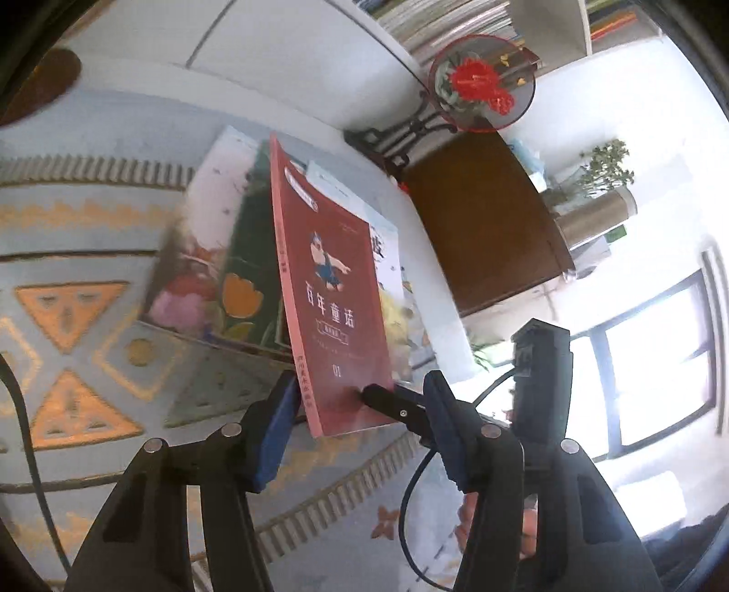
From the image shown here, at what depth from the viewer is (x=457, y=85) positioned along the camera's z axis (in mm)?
343

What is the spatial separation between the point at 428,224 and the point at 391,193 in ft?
0.414

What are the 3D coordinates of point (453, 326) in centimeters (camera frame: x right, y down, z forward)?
(15.4, 3.9, 45.5)

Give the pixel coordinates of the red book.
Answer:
(332, 310)

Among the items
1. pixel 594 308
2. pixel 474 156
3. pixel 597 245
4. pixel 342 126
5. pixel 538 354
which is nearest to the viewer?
pixel 538 354

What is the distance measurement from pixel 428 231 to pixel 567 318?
1.345 meters

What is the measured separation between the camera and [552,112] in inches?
17.89

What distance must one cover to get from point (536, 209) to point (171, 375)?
22.09 inches

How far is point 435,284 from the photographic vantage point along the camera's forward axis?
0.465 m

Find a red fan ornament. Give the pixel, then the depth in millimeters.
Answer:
(478, 82), 331 millimeters

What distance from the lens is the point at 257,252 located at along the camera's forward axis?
206mm

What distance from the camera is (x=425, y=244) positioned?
50.2 centimetres

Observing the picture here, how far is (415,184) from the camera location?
0.588 m

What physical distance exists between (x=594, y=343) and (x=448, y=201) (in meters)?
1.476

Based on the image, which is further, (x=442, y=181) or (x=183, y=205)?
(x=442, y=181)

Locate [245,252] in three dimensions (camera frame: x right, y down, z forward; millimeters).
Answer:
(-89, -39, 198)

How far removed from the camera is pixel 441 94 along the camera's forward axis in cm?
36.3

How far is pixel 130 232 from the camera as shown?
13.4 centimetres

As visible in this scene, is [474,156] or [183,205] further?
[474,156]
